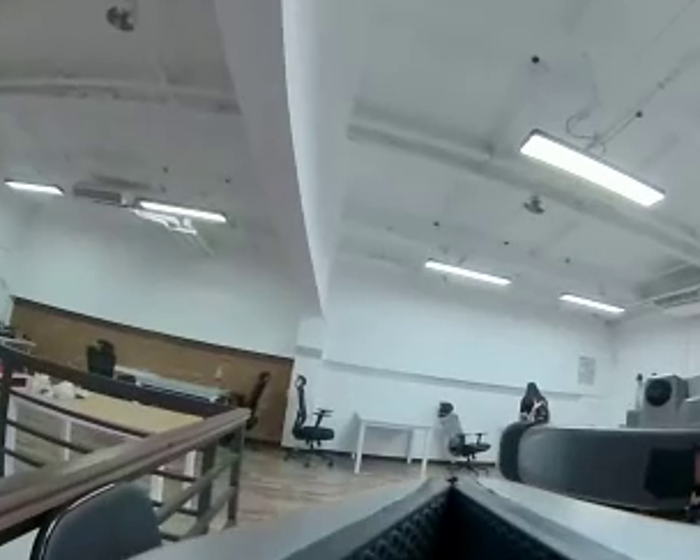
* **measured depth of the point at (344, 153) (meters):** 3.52
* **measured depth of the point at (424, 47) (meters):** 2.39
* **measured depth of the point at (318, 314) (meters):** 5.31
